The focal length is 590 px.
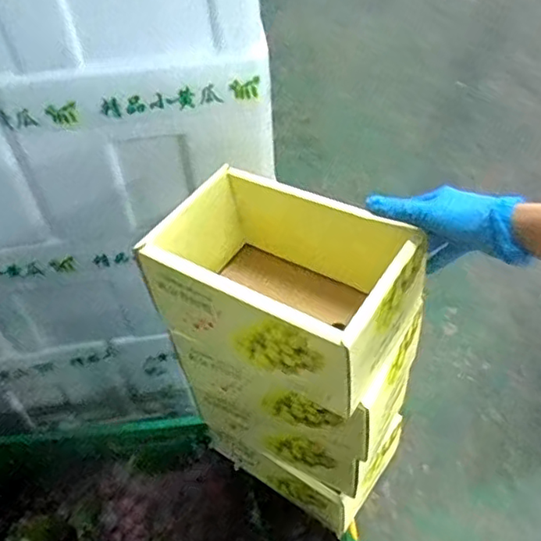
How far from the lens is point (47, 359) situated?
3.103 ft

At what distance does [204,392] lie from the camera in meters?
0.672

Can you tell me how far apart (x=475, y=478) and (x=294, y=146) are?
53.34 inches

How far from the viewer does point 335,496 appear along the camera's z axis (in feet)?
2.286

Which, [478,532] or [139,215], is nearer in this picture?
[139,215]

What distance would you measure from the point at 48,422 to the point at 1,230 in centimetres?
44.3

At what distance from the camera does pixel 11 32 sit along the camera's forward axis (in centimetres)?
57.6

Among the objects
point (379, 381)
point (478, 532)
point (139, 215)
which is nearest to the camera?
point (379, 381)

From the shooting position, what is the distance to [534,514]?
131.2 cm

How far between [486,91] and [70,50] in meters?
2.225

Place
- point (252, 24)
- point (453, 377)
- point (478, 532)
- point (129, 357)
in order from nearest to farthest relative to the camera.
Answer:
1. point (252, 24)
2. point (129, 357)
3. point (478, 532)
4. point (453, 377)

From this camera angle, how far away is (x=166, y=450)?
885mm

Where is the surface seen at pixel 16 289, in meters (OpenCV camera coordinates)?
(-0.354, 0.026, 0.828)

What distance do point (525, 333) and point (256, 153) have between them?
1.218 meters

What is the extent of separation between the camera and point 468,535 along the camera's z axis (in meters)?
1.271

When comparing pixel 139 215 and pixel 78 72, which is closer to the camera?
pixel 78 72

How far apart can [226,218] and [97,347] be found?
1.417 ft

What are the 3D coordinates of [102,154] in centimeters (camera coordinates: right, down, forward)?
(-19.4, -13.4, 68.8)

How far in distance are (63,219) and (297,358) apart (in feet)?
1.350

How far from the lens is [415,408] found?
4.832 ft

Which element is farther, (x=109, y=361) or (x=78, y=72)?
(x=109, y=361)

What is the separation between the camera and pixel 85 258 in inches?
31.72

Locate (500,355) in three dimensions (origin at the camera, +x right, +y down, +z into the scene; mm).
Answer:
(645, 238, 1630)
